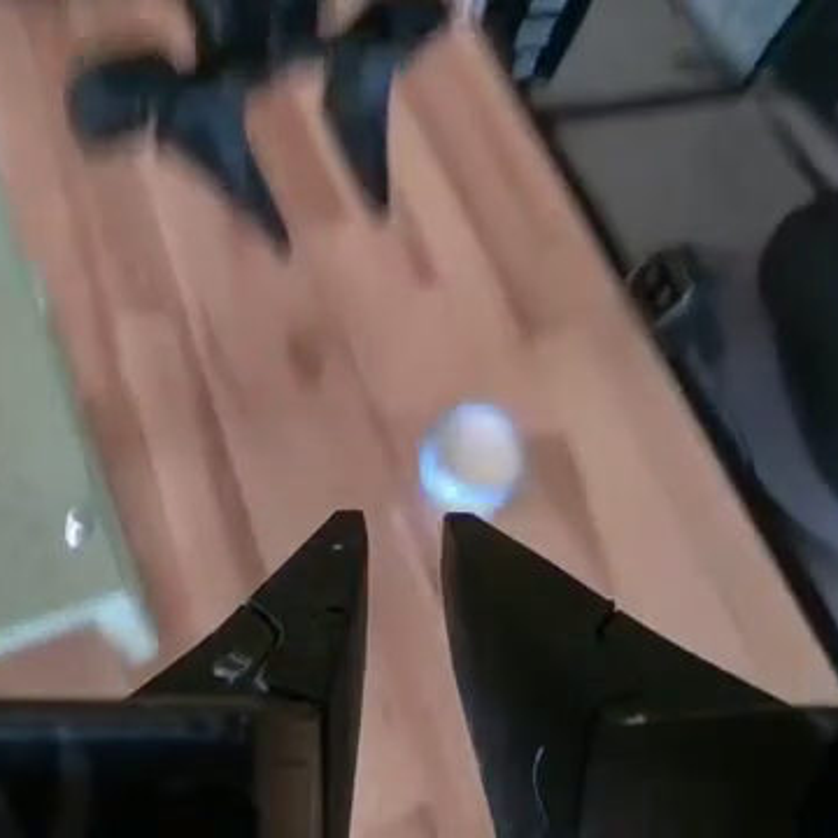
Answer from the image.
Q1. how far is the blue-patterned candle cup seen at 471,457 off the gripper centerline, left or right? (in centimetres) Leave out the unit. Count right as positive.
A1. 6.0

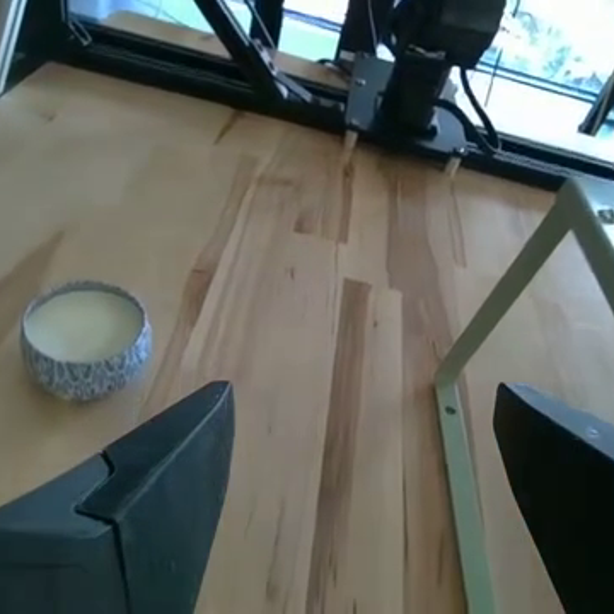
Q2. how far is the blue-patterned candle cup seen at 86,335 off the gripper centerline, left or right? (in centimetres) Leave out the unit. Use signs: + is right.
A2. -13.1

